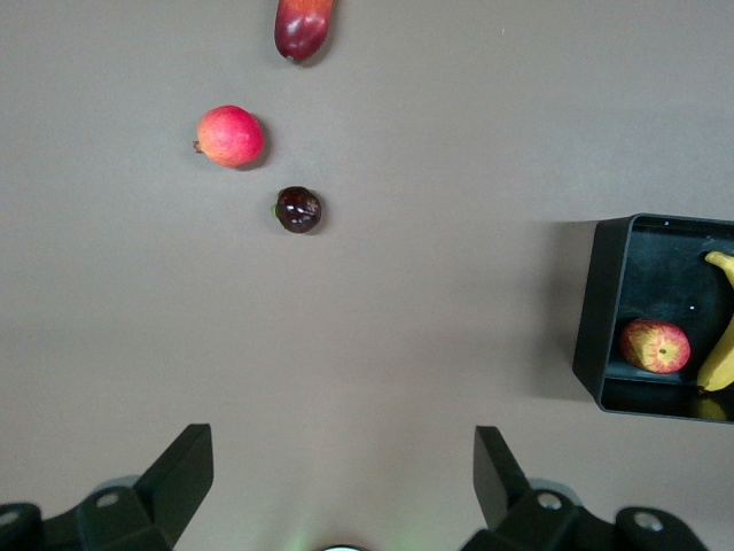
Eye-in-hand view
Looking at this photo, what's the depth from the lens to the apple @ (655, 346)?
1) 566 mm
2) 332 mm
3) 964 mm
1)
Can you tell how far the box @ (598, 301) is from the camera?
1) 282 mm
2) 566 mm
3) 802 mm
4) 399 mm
2)
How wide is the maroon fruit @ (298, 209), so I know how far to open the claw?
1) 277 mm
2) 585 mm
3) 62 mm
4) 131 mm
3)
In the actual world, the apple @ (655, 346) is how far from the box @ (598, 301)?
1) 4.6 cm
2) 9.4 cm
2)
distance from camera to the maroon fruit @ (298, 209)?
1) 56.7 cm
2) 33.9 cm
1)
